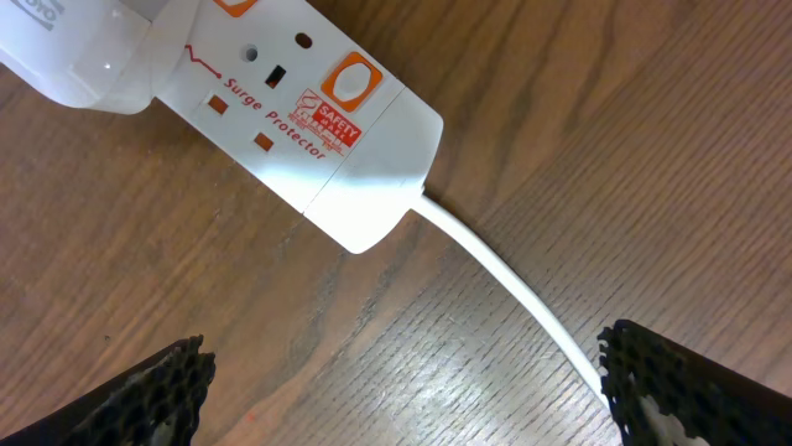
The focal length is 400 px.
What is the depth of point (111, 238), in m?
0.185
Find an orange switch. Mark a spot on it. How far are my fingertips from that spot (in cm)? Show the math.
Where the fingertips would meet: pixel (391, 368), depth ≈ 9.5 cm
Orange switch: pixel (353, 81), depth ≈ 15.3 cm
Forward = object depth − fingertip depth = 15.3 − 9.5 = 5.8 cm
Right of the fingertips ≈ -1.5 cm
Down from the fingertips ≈ -8.8 cm
Straight-line distance = √(forward² + right² + down²) = √(5.8² + (-1.5)² + (-8.8)²) = 10.6 cm
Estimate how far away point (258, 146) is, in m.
0.155
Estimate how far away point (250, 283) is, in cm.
18.8
